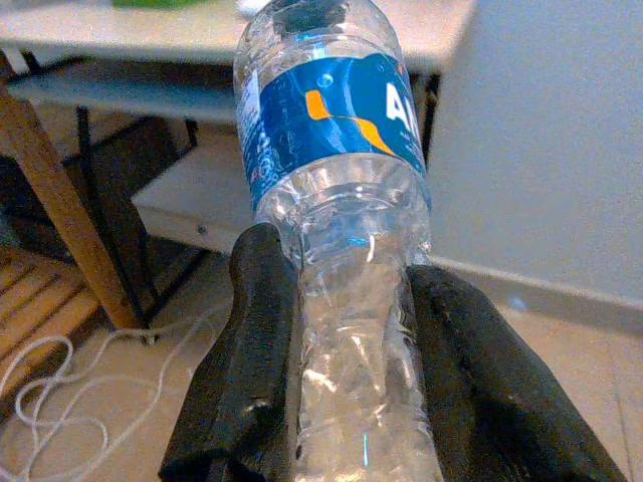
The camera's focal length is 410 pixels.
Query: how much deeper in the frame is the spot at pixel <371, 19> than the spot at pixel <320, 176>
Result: The offset in depth of the spot at pixel <371, 19> relative to the spot at pixel <320, 176> is 1.0 inches.
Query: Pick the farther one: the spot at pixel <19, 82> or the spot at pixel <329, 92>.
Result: Ranking the spot at pixel <19, 82> and the spot at pixel <329, 92> by depth, the farther comes out as the spot at pixel <19, 82>.
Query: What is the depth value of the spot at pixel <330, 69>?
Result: The spot at pixel <330, 69> sits 4.5 inches from the camera.
